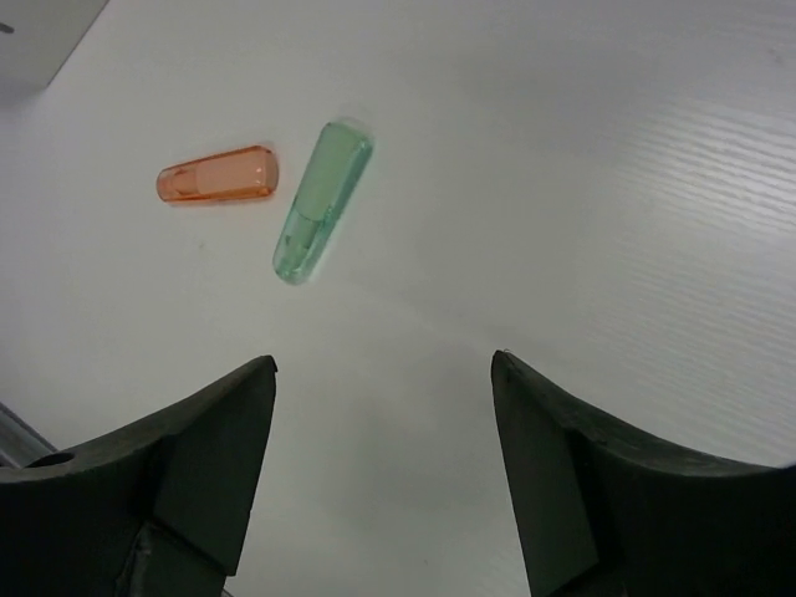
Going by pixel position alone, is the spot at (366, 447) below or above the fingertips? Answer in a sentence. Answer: The spot at (366, 447) appears below the fingertips in the picture.
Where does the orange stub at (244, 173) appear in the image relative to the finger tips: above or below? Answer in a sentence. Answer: In the image, the orange stub at (244, 173) is above the finger tips.
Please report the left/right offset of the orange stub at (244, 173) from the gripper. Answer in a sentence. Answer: The left-right offset of the orange stub at (244, 173) with respect to the end effector is 78 mm left.
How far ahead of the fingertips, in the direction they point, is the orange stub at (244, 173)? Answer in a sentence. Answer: For the fingertips to be even with the orange stub at (244, 173), the arm must advance 141 mm.
